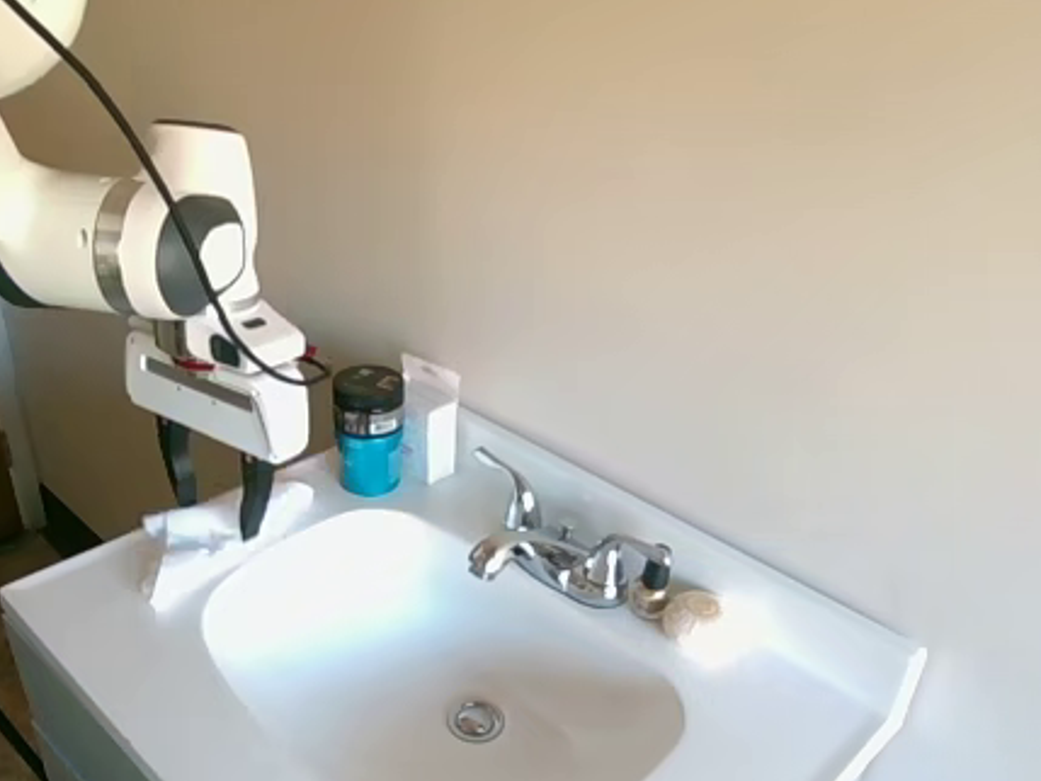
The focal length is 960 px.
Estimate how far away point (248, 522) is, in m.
0.848
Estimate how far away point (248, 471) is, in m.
0.821
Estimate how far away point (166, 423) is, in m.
0.870
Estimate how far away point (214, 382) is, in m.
0.799
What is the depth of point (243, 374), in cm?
75.6
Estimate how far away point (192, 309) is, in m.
0.677
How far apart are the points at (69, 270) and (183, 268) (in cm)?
8.0
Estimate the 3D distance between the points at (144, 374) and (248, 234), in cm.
18.0
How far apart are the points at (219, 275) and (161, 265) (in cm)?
5.3
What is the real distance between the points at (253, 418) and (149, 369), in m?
0.133
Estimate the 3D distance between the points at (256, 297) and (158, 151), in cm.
13.8
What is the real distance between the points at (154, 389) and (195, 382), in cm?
5.8
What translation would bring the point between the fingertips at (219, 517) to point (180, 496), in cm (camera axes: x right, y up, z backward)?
-3.8, 2.0, -0.7
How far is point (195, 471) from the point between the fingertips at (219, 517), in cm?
5.1
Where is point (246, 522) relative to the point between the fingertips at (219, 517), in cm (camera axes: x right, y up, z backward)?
3.3, -0.4, 4.1
